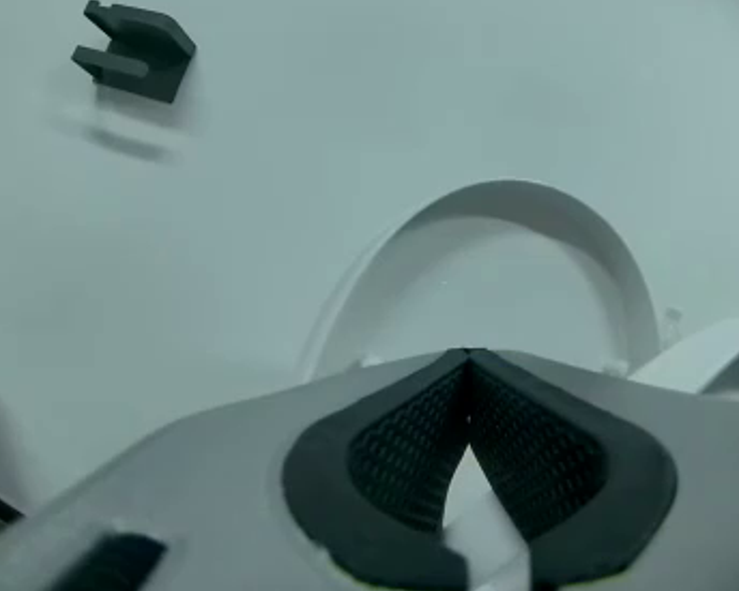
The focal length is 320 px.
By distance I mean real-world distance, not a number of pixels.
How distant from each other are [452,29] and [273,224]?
432mm

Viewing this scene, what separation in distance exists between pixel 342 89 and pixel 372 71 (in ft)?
0.182

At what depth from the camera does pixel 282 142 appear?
444mm

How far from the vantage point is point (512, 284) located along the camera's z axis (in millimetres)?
269

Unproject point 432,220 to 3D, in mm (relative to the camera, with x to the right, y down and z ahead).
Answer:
(47, -57, 243)

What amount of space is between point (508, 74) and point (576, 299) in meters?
0.414

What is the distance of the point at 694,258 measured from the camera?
0.528 meters

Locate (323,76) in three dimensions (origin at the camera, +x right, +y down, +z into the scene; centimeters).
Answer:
(-8.7, -31.8, 42.3)

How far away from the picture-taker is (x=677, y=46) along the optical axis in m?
0.409

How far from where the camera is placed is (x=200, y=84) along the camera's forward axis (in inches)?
16.48

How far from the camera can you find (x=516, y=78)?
0.430 metres

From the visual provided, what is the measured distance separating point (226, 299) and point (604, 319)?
48.8 centimetres

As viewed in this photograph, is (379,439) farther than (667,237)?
No

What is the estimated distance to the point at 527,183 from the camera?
0.237m

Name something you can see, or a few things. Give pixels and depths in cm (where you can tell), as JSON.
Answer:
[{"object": "dark bracket", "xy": [134, 50]}, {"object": "lid", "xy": [499, 269], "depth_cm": 26.6}]

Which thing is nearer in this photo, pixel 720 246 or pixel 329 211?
pixel 329 211

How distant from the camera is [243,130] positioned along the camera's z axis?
0.437m

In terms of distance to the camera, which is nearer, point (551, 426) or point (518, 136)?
point (551, 426)
